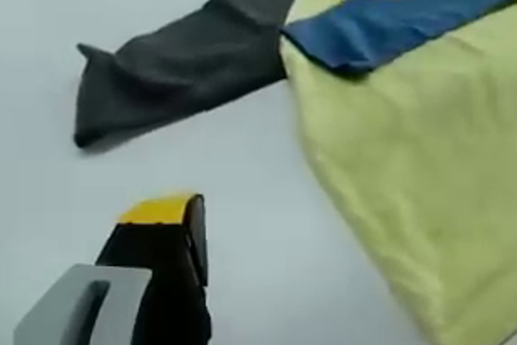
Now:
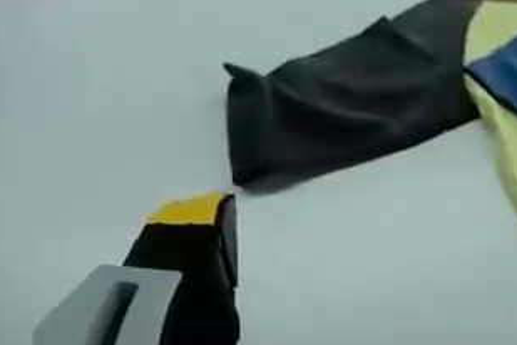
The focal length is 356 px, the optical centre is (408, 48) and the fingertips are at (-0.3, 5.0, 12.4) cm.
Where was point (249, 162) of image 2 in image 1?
[85, 128]
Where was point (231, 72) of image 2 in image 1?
[84, 53]
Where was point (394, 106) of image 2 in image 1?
[205, 70]
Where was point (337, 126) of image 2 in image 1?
[152, 91]
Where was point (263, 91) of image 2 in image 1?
[101, 65]
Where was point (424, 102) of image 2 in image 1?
[233, 65]
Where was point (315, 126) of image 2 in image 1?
[139, 91]
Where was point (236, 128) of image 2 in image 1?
[83, 100]
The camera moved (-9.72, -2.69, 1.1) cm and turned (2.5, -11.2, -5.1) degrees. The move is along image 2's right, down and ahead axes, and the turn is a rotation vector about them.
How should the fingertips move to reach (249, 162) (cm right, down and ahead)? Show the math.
Match in image 1: (85, 128)
Lens distortion: too large to triangulate
Depth by eye ≈ 20.2 cm
Right of the camera ≈ -10.2 cm
Down from the camera ≈ 7.3 cm
From the fingertips = (right, down, depth) - fingertips = (-10.2, 7.3, 20.2) - (-0.3, 5.0, 12.4) = (-9.9, 2.3, 7.8) cm
Between the fingers? no
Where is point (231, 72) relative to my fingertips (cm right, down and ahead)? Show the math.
Match in image 1: (84, 53)
Lens distortion: too large to triangulate
Depth by eye ≈ 24.4 cm
Right of the camera ≈ -13.3 cm
Down from the camera ≈ 1.9 cm
From the fingertips = (right, down, depth) - fingertips = (-13.3, 1.9, 24.4) - (-0.3, 5.0, 12.4) = (-13.0, -3.1, 12.0) cm
Between the fingers? no
